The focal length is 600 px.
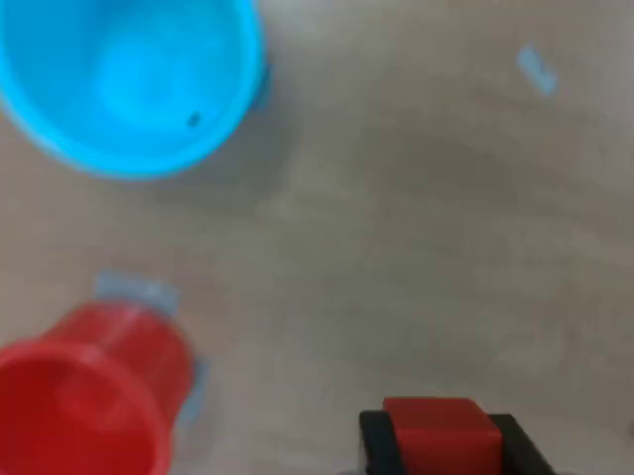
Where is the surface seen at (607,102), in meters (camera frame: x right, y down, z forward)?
(0.133, -0.062, 0.279)

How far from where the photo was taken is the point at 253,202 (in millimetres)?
303

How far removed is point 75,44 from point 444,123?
0.167 meters

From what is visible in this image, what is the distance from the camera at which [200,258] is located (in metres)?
0.314

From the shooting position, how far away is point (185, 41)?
278mm

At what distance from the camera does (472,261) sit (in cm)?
30.5

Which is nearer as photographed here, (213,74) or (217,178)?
(213,74)

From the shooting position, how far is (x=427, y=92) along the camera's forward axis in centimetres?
28.2

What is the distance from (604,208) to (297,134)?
0.151m

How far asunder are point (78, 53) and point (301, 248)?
13.5 cm

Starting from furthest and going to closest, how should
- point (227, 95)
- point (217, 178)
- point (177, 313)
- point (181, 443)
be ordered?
1. point (181, 443)
2. point (177, 313)
3. point (217, 178)
4. point (227, 95)

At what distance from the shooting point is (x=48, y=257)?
0.320m

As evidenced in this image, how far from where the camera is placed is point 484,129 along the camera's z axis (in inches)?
11.24

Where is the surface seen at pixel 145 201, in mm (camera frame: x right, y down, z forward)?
(-86, -19, 307)

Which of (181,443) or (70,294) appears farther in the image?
(181,443)

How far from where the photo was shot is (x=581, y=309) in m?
0.309

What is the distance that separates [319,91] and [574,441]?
23.2 cm

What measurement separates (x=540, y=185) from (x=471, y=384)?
4.40 inches

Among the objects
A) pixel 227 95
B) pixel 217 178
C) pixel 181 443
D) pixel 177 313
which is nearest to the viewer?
pixel 227 95

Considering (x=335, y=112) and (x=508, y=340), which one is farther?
(x=508, y=340)

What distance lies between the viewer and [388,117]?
0.941ft

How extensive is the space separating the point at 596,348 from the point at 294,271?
160 millimetres

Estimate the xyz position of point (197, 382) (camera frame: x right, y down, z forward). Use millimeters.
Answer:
(-66, 79, 337)
